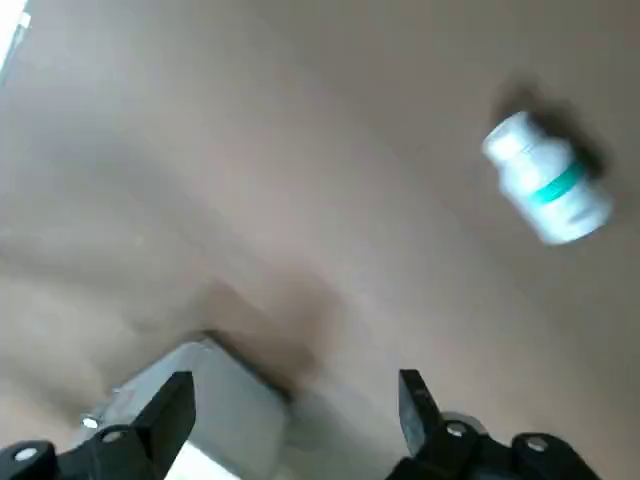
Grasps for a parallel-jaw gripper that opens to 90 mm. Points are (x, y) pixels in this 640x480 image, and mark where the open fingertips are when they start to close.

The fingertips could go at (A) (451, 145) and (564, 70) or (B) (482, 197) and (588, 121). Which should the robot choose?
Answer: B

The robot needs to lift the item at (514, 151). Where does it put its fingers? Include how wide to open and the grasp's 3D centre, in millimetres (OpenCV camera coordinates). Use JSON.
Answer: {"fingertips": [[499, 195], [581, 142]], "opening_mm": 67, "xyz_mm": [168, -55, 297]}

